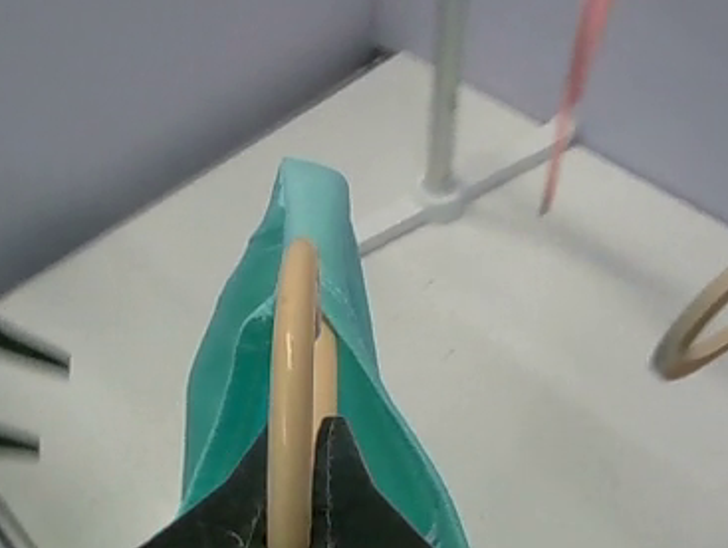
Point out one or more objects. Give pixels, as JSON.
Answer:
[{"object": "t-shirt", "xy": [381, 421]}, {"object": "hanger", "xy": [296, 342]}]

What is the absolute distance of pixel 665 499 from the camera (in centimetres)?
62.2

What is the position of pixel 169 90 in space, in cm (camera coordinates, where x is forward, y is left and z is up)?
(86.4, 21.4, 20.0)

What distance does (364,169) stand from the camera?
35.50 inches

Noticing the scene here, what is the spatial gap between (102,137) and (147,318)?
0.209 meters

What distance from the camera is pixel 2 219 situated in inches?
31.40

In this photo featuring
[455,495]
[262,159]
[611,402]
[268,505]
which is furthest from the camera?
[262,159]

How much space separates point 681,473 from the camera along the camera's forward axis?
637 mm

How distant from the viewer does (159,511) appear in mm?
633

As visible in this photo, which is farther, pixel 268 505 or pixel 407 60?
pixel 407 60

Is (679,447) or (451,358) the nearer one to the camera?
(679,447)

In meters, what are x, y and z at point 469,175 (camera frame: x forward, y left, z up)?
(0.857, -0.113, 0.105)

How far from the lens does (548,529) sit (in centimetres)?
60.9

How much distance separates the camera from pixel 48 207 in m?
0.831

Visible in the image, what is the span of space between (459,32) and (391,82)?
320 millimetres

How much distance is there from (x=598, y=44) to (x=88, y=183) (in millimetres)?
558

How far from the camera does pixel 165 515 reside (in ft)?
2.068

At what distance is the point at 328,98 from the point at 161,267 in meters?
0.321
